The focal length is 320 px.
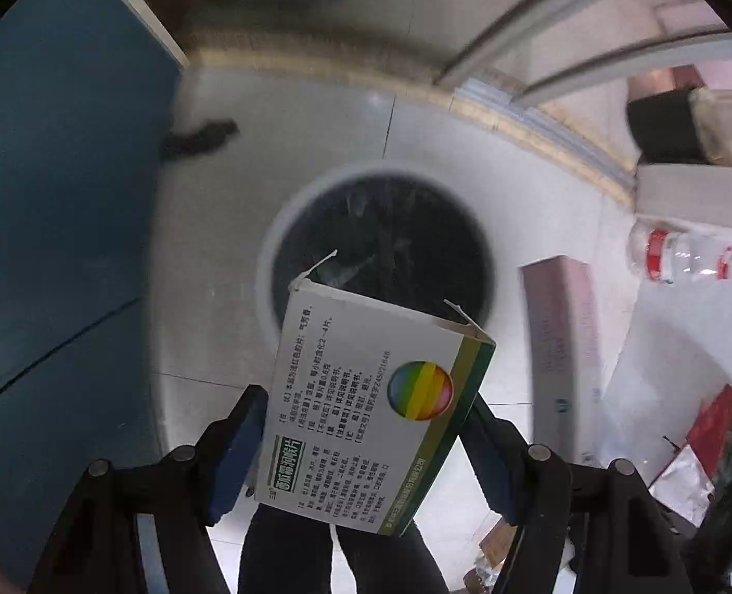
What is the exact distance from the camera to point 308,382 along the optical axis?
0.313 feet

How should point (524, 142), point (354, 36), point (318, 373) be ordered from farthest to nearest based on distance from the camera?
1. point (524, 142)
2. point (354, 36)
3. point (318, 373)

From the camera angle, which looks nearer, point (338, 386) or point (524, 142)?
point (338, 386)

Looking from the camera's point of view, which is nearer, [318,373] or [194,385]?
[318,373]

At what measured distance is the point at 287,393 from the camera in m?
0.10

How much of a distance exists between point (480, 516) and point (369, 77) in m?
1.24

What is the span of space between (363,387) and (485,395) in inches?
26.23

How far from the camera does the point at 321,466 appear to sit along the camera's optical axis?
0.325 ft

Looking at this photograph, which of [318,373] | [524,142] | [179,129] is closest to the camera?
[318,373]

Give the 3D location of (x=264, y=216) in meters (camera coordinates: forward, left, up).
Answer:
(0.483, 0.164, 0.131)

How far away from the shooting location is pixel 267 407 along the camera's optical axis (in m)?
0.10

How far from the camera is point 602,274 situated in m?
0.63

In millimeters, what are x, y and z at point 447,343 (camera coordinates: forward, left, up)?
(92, -24, -14)

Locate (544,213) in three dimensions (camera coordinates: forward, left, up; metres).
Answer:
(0.565, -0.367, 0.173)

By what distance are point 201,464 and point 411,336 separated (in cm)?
7.0

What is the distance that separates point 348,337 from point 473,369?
0.130 ft

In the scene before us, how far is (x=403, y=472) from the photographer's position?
98 mm

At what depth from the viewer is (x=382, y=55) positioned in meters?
0.38

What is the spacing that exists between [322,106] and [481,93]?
0.28 m

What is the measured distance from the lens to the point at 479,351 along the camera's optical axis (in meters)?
0.09

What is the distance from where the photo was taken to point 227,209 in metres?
0.47

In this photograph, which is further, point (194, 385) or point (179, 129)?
point (194, 385)

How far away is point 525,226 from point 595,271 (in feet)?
0.86
